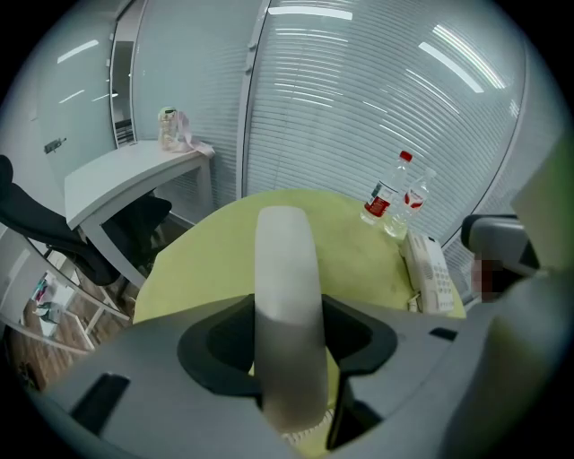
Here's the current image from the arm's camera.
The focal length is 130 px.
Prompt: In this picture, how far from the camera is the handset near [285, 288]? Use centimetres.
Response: Depth: 8 cm.

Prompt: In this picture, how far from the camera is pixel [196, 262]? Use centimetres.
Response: Depth: 19 cm.

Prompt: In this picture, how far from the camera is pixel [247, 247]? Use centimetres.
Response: Depth: 23 cm.

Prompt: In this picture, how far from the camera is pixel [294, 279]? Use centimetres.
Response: Depth: 9 cm.

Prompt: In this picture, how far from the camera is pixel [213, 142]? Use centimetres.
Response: Depth: 51 cm.

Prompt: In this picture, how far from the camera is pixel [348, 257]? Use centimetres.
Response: Depth: 26 cm.

